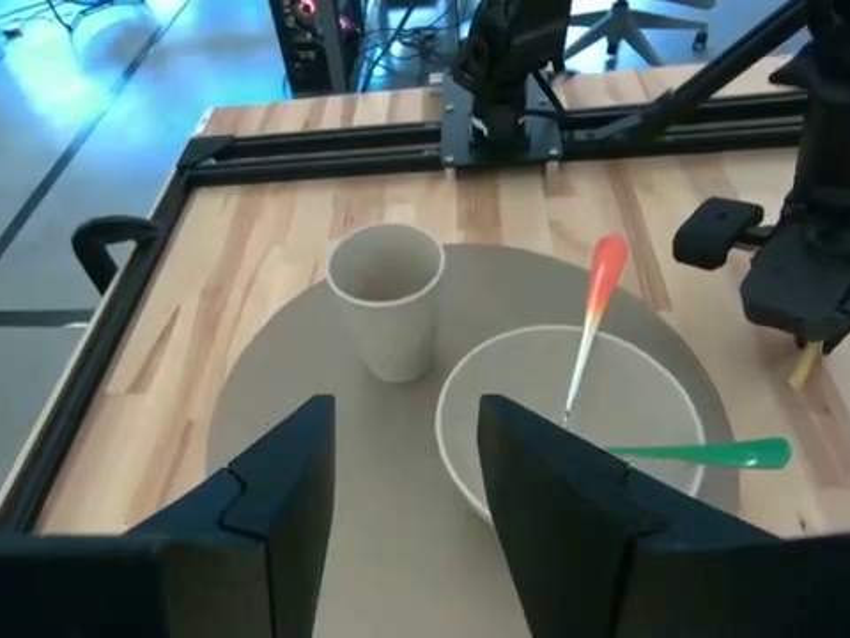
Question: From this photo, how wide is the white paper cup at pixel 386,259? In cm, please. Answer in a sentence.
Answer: For the white paper cup at pixel 386,259, the width is 7.0cm.

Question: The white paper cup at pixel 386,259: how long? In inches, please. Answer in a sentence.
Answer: The length of the white paper cup at pixel 386,259 is about 4.8in.

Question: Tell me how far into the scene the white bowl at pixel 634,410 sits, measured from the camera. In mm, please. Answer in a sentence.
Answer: The white bowl at pixel 634,410 lies at roughly 365mm from the camera.

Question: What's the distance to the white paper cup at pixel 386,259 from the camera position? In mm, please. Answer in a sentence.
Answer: The estimated depth of the white paper cup at pixel 386,259 from the camera is 440mm.

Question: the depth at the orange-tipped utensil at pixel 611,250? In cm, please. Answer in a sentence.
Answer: Measured from the camera, the orange-tipped utensil at pixel 611,250 is 37.8cm away.

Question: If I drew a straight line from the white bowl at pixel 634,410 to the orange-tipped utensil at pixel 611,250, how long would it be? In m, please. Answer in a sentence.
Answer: Measured in 3D, the distance from the white bowl at pixel 634,410 to the orange-tipped utensil at pixel 611,250 is 0.105m.

